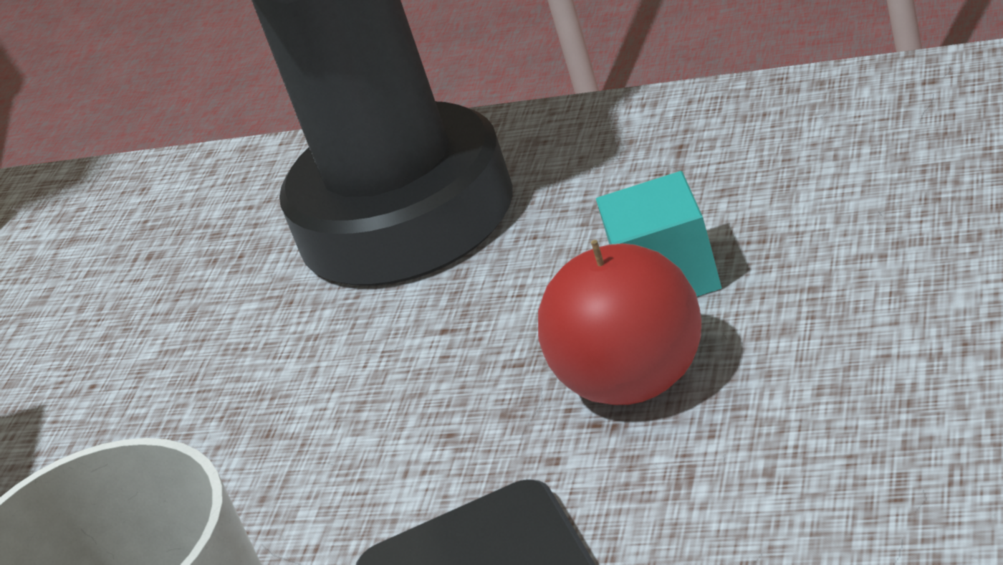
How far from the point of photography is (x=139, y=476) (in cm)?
62.1

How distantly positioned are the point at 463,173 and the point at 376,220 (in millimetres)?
42

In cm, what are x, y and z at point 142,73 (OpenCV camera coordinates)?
(-51.0, -29.7, 275.1)

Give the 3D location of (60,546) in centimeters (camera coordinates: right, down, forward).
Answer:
(-14.3, 8.5, 62.6)

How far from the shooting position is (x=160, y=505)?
0.627 m

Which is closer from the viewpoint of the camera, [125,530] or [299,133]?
[125,530]

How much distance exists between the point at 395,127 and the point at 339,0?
0.064 metres

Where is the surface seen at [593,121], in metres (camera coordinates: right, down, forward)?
(0.043, -0.075, 0.899)

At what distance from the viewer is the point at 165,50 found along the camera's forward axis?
9.164 feet

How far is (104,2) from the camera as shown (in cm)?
299.8

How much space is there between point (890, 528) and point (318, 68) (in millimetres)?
308

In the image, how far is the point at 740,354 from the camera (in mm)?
730

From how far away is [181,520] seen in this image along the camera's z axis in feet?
2.065

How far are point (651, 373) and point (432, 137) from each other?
7.31 inches

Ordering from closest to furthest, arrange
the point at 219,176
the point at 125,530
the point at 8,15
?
the point at 125,530 → the point at 219,176 → the point at 8,15

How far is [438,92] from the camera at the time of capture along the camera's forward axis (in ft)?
8.079

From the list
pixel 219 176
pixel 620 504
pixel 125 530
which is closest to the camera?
pixel 125 530

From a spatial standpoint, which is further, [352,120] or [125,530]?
[352,120]

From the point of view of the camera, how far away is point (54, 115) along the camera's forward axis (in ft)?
8.929

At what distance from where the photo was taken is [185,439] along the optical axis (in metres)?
0.785

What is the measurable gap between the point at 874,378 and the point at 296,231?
27.2cm

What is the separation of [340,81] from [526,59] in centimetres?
168.6

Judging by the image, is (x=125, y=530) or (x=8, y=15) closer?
(x=125, y=530)
